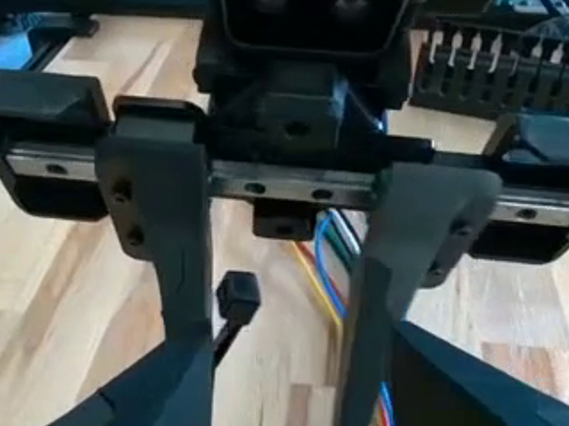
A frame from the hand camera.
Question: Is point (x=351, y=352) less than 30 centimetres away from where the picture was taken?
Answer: yes

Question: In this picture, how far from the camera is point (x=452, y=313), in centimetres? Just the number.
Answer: 28.5

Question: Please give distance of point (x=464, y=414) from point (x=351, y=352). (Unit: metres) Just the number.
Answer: 0.067

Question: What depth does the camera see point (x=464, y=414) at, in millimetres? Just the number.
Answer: 75

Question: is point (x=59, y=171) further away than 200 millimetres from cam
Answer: no

